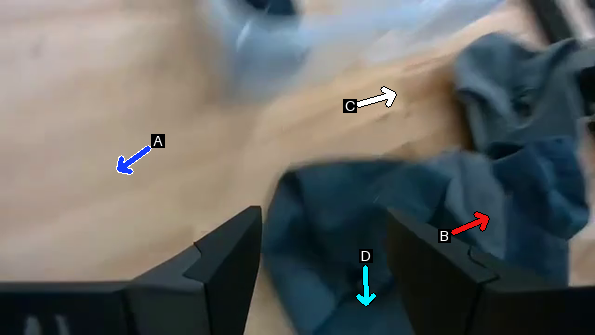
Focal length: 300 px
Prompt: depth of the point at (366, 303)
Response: 26.9 cm

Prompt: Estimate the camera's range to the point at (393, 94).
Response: 39.4 cm

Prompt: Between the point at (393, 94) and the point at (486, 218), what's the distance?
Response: 18.6 cm

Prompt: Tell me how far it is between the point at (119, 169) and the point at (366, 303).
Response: 24.6 cm

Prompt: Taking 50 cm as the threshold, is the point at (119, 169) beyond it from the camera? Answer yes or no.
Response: No

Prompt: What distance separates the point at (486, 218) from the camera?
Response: 30.6 cm

